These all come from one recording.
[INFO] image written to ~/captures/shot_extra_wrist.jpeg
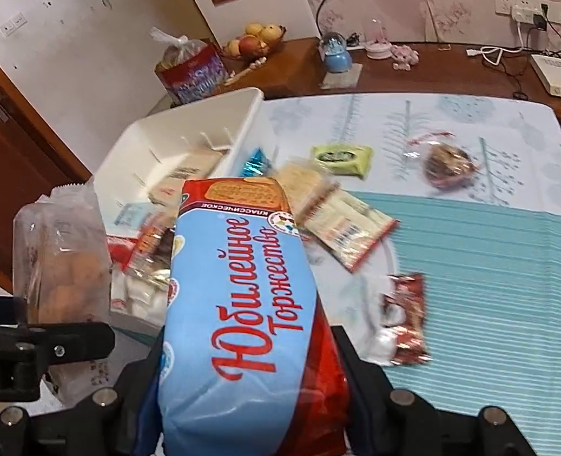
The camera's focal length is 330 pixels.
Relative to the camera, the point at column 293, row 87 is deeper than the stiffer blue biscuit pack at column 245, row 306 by 34 inches.
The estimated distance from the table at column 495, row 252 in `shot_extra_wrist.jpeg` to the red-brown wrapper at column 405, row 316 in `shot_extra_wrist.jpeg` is 4 inches.
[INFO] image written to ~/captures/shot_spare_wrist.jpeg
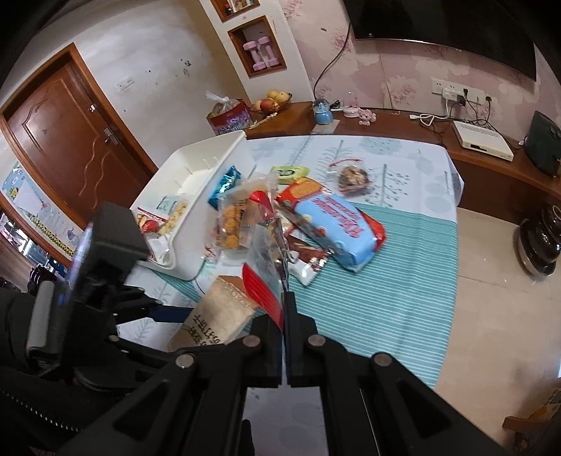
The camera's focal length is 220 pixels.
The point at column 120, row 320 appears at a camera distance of 6 inches.
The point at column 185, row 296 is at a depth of 12 inches.
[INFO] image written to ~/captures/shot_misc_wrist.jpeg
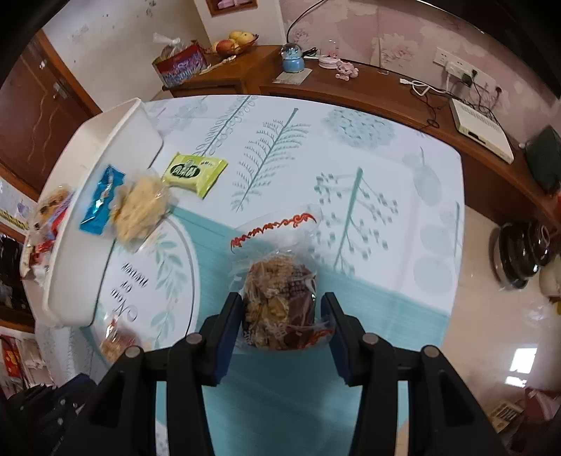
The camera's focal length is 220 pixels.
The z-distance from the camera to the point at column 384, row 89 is 25 inches.
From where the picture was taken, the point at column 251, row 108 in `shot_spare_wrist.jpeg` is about 42 inches away.
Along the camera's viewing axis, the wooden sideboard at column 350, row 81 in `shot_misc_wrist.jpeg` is 27 inches out.
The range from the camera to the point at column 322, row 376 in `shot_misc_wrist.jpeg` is 5 inches.
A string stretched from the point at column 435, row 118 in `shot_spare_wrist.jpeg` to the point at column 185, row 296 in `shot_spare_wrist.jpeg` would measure 54 inches.
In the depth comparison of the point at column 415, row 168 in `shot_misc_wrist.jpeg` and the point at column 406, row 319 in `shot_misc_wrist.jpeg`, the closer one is the point at column 406, row 319 in `shot_misc_wrist.jpeg`.
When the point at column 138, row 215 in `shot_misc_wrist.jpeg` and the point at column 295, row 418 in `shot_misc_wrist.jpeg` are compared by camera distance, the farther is the point at column 138, row 215 in `shot_misc_wrist.jpeg`.
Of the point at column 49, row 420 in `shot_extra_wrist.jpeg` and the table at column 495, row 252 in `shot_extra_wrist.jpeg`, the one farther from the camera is the table at column 495, row 252 in `shot_extra_wrist.jpeg`.
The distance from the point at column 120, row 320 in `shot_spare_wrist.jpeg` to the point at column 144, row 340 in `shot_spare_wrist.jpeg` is 7 inches.
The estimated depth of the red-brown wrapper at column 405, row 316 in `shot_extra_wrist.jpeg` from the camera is 10 inches.
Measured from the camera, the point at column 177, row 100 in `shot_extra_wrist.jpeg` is 42 inches away.
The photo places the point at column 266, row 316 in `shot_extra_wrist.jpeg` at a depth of 4 inches.
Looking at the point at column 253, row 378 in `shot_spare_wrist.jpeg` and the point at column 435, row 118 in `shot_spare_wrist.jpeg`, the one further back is the point at column 435, row 118 in `shot_spare_wrist.jpeg`.
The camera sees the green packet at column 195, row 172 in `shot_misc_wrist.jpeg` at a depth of 8 inches.
